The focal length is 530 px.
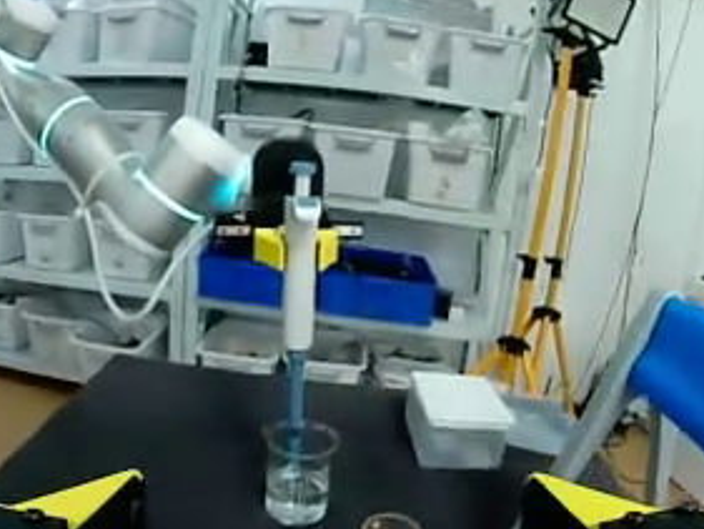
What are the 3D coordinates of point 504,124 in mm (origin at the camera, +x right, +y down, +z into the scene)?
(661, -613, 2174)

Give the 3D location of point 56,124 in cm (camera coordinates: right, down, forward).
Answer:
(-39.2, -19.3, 61.0)

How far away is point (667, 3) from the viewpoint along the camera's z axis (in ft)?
7.134

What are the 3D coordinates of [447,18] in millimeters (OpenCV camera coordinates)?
(436, -1123, 2205)

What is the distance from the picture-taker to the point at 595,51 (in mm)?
1693

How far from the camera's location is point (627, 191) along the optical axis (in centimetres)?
234.2

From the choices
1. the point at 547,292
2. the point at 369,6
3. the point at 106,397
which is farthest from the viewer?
the point at 369,6

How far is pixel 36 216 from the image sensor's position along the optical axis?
6.039 feet

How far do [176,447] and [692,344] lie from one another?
19.84 inches

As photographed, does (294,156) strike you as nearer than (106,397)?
Yes

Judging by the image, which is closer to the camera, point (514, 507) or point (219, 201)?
point (514, 507)

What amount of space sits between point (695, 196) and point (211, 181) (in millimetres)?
2684

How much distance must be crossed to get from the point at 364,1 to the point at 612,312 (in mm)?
1921

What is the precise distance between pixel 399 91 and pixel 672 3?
1.774m

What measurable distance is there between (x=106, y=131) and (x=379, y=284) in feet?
4.199

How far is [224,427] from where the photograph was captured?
59.5 cm

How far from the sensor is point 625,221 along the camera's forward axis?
2370 millimetres

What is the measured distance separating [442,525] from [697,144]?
2713mm

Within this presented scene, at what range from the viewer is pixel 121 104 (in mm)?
2162

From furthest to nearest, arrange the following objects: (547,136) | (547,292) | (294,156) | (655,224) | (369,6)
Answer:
(655,224), (369,6), (547,292), (547,136), (294,156)

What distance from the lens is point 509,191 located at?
7.102 ft

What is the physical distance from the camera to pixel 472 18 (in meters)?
2.205

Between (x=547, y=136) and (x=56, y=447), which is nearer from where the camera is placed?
(x=56, y=447)
